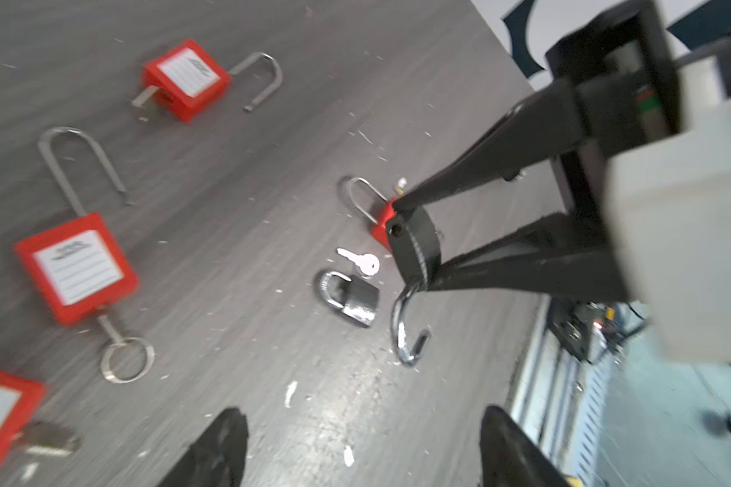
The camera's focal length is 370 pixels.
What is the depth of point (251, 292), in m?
0.26
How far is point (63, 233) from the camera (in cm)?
19.6
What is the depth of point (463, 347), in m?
0.35
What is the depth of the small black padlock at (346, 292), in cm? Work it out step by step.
Physical size ~ 5.1 cm
Edge pixels: (320, 277), (376, 309)
Size in pixels = sqrt((376 - 320)**2 + (309 - 277)**2) = 64 px
Distance from the camera = focal length * physical size / size in pixels = 370 * 5.1 / 64 = 29.5 cm
